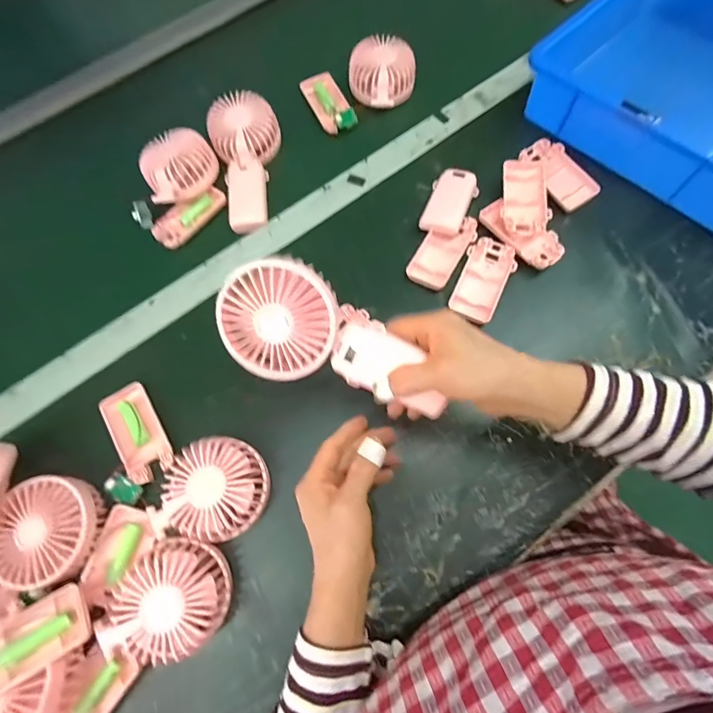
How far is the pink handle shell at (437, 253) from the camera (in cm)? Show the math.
Opposite edges: (469, 216), (423, 286)
Actual size ≈ 9.3 cm
Size in the image = √((469 - 423)² + (286 - 216)²) = 84 px
Focal length ≈ 400 px
Depth = focal length × actual size / size in the image = 400 × 9.3 / 84 = 44.3 cm
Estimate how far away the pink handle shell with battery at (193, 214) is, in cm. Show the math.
Opposite edges: (158, 242), (219, 189)
Actual size ≈ 10.1 cm
Size in the image = √((219 - 158)² + (242 - 189)²) = 81 px
Depth = focal length × actual size / size in the image = 400 × 10.1 / 81 = 49.9 cm
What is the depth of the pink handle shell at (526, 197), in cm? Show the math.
Opposite edges: (525, 160), (525, 235)
Actual size ≈ 8.5 cm
Size in the image = 235 - 160 = 75 px
Depth = focal length × actual size / size in the image = 400 × 8.5 / 75 = 45.3 cm
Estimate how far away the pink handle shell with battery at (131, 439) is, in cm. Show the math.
Opposite edges: (114, 393), (153, 480)
Actual size ≈ 9.4 cm
Size in the image = √((153 - 114)² + (480 - 393)²) = 95 px
Depth = focal length × actual size / size in the image = 400 × 9.4 / 95 = 39.6 cm
